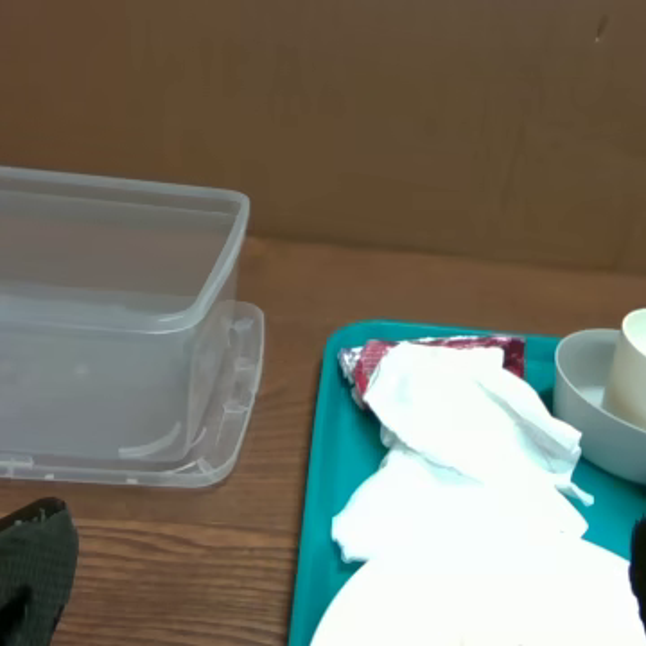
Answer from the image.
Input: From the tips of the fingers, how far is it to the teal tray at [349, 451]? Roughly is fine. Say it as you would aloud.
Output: two hundred fifty-four millimetres
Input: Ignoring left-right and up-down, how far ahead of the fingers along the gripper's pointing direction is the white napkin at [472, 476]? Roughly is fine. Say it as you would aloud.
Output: one hundred seventy-four millimetres
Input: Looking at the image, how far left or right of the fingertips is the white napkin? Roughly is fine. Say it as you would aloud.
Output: right by sixty-two millimetres
